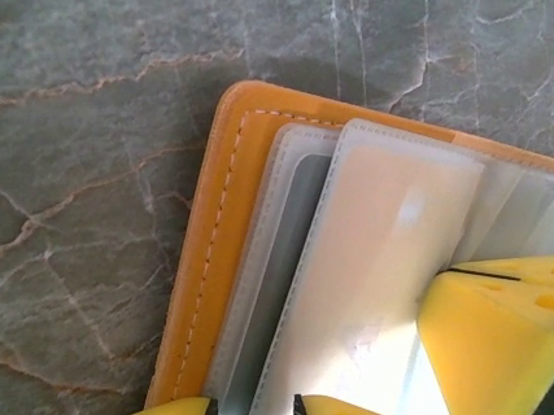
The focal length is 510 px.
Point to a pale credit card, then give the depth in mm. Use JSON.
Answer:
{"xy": [391, 241], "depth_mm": 105}

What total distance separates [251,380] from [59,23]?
6.8 centimetres

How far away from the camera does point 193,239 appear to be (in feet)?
0.26

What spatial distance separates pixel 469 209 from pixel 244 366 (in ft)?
0.21

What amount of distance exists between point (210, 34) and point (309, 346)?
6.2 centimetres

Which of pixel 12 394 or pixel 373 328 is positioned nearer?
pixel 12 394

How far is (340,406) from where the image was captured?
83 millimetres

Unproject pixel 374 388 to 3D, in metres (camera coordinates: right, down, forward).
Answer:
(0.024, 0.045, 0.125)

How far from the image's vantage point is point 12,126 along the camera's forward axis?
0.06m

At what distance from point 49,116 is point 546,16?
4.29 inches

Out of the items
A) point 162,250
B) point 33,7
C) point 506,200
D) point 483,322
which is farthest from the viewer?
point 506,200

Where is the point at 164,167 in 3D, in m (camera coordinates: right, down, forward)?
(-0.017, -0.006, 0.077)

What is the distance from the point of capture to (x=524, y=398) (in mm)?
92

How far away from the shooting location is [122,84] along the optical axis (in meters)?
0.07

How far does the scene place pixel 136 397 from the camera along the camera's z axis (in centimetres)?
8.9

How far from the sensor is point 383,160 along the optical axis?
0.09 m

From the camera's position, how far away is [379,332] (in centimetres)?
11.6

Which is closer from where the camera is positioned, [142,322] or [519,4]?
[142,322]
